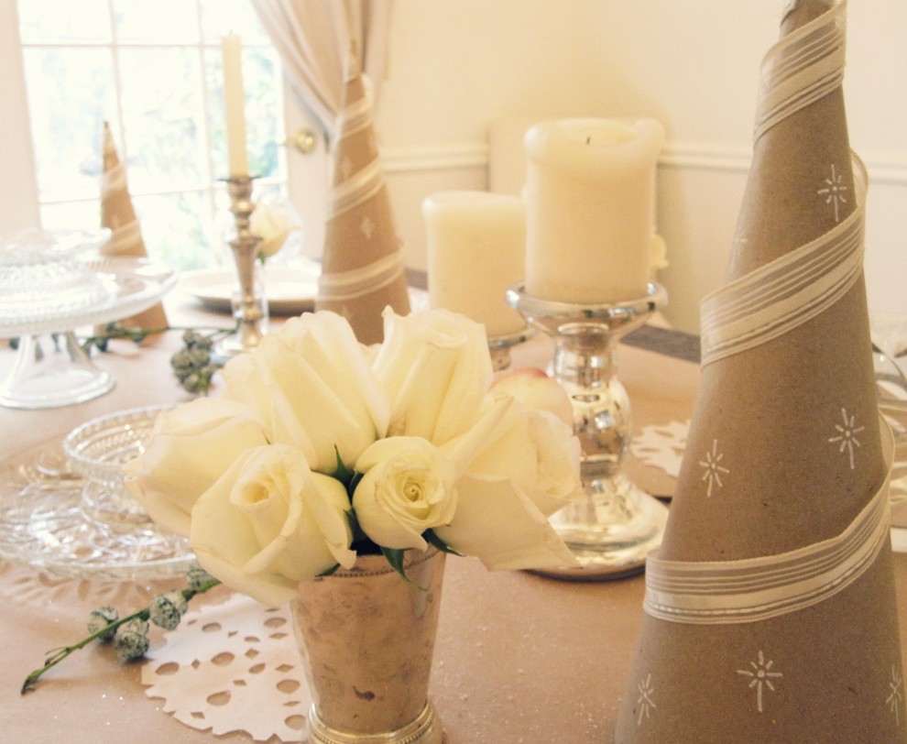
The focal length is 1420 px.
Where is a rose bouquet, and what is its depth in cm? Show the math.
Position in the image: (362, 456)
Edge pixels: (127, 471), (578, 442)
Span in pixels = √((578 - 127)² + (471 - 442)²) = 452 px
Real span ≈ 22.5 cm
Distance from the camera = focal length · real span / span in pixels = 1420 · 22.5 / 452 = 70.7 cm
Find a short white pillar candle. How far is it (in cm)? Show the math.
Position in the image: (591, 208)
Edge pixels: (582, 301), (598, 120)
Span in pixels = √((598 - 582)² + (301 - 120)²) = 182 px
Real span ≈ 11.9 cm
Distance from the camera = focal length · real span / span in pixels = 1420 · 11.9 / 182 = 92.8 cm
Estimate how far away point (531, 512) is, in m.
0.703
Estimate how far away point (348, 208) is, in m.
1.204
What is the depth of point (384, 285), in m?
1.209
